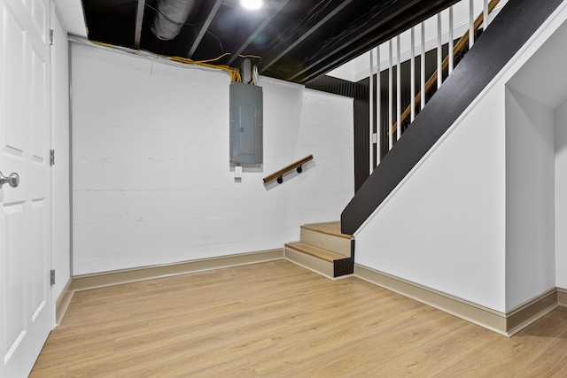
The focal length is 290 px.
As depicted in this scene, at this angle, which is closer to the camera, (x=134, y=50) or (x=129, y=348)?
(x=129, y=348)

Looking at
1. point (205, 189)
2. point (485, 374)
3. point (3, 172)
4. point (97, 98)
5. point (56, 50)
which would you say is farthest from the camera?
point (205, 189)

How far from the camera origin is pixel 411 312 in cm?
202

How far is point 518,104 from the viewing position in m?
1.79

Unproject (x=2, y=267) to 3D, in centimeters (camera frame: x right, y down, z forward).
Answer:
(-108, 30, 111)

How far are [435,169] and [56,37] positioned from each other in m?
2.81

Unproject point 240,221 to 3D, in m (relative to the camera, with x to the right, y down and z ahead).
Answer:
(-0.49, 0.37, 3.29)

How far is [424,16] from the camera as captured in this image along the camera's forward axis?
2.36m

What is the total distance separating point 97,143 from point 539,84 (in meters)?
3.37

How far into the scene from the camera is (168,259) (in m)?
2.89

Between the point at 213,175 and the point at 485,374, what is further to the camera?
the point at 213,175

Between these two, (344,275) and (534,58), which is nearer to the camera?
(534,58)

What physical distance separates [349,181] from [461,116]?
7.49ft

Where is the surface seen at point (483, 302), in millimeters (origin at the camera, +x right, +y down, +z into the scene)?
(1262, 717, 1820)

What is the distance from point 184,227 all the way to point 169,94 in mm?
1349

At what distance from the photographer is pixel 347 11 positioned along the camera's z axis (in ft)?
8.10

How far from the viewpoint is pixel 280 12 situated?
2.40 meters

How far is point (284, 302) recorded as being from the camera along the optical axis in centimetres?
224

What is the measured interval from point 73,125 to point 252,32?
69.1 inches

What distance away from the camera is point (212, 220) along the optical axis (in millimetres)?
3117

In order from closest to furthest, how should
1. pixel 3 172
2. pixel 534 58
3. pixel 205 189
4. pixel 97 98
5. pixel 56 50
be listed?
1. pixel 3 172
2. pixel 534 58
3. pixel 56 50
4. pixel 97 98
5. pixel 205 189

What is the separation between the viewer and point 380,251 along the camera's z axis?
2.57 meters

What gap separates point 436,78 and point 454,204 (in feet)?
3.75
